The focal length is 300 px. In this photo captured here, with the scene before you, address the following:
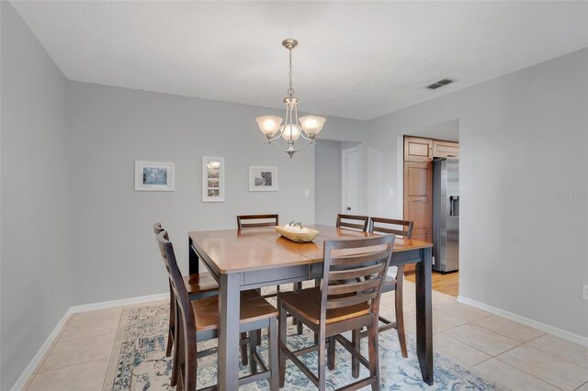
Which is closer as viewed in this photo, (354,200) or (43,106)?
(43,106)

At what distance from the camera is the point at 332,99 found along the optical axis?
3.64 meters

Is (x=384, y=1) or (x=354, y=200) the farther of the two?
(x=354, y=200)

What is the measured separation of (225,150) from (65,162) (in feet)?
5.26

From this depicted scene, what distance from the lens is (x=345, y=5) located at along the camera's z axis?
182 centimetres

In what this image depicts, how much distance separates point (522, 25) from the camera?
2.04m

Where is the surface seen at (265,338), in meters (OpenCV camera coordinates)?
(-0.24, 1.18, 2.46)

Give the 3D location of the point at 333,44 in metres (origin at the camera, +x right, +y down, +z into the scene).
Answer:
(0.30, -1.16, 2.29)

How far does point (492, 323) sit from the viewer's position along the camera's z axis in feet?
9.02

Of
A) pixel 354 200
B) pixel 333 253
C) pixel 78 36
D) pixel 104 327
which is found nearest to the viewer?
pixel 333 253

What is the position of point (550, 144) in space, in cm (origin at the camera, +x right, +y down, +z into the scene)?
(220, -44, 256)

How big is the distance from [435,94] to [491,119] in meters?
0.69

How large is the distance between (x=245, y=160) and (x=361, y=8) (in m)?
2.34

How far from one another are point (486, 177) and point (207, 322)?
2991 millimetres

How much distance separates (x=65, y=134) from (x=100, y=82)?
2.07ft

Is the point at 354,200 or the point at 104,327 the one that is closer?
the point at 104,327

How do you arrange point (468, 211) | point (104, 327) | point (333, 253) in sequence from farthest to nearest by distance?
point (468, 211), point (104, 327), point (333, 253)

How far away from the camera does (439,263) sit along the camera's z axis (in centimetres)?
439

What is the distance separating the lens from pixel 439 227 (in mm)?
4391

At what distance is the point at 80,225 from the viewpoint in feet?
10.0

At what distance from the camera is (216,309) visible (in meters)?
1.59

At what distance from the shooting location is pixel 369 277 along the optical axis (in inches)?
83.5

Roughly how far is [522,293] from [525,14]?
232 centimetres
